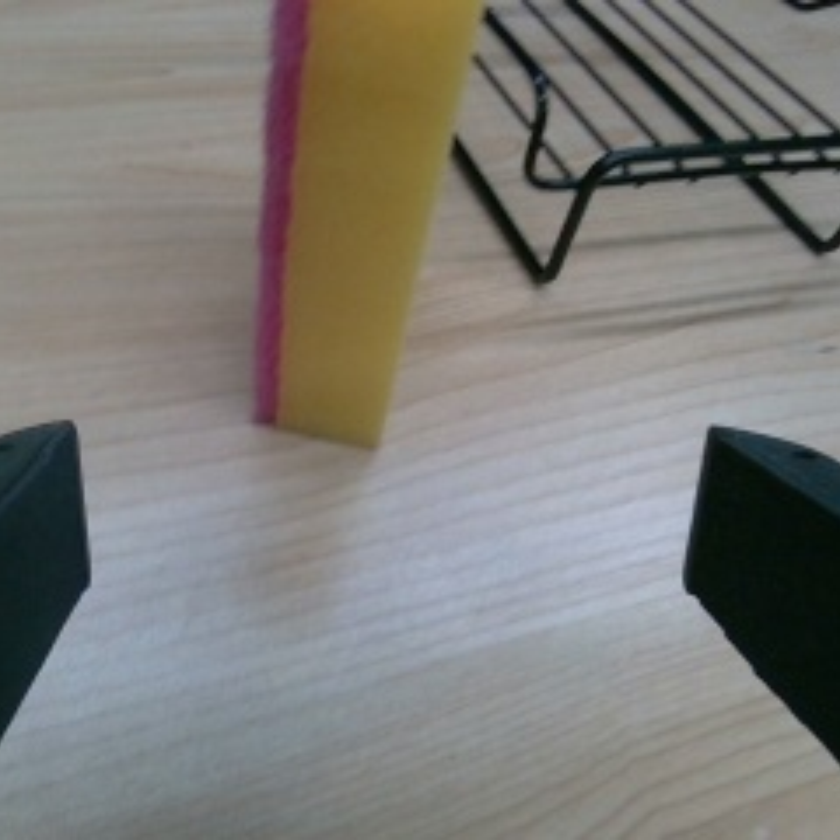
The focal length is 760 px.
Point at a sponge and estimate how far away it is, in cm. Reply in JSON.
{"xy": [369, 54], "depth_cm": 11.1}
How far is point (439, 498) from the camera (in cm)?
17.7
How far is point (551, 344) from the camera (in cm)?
21.2
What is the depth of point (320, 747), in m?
0.141
